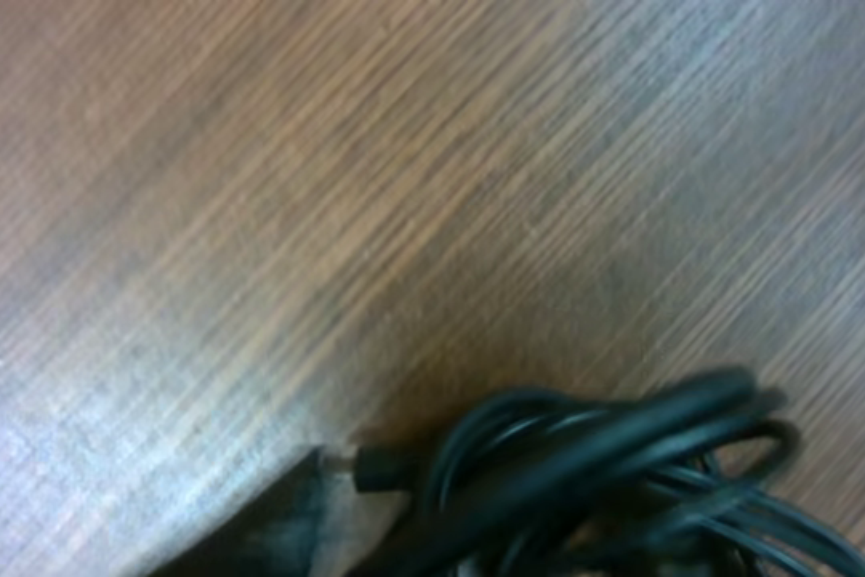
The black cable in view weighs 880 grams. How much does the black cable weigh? 880 grams
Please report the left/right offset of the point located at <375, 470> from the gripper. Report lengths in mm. Roughly 20 mm to the left for the point located at <375, 470>.
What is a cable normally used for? Carrying power or data
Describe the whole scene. The photo looks closely at a brown surface with a streaked, wood-like grain running diagonally. A bundle of black cable lies at the bottom right, next to a dark shape at the bottom edge. The picture is blurry, and light reflects off the surface at the lower left.
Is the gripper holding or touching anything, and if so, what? It isn't clear from this view whether the gripper is holding or touching anything.
